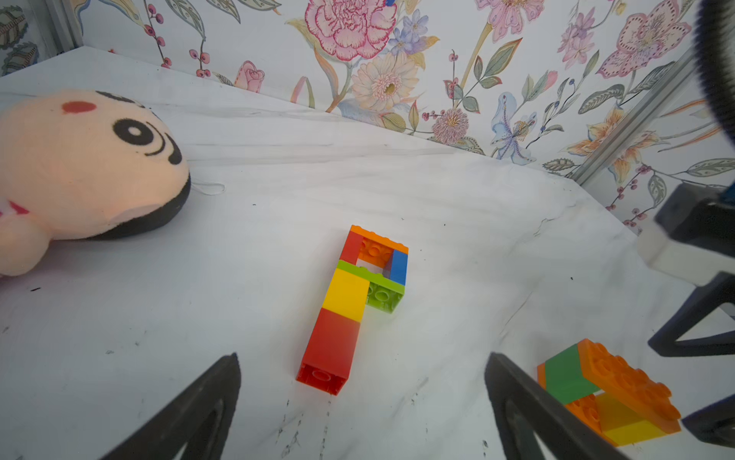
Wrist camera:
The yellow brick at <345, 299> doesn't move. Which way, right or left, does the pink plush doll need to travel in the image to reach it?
Right.
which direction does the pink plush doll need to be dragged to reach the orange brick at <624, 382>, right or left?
Right.
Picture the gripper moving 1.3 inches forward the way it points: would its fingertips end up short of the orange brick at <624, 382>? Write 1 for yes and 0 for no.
1
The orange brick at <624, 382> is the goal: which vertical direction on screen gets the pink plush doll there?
Down.
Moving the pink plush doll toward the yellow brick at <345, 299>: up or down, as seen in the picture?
Down.
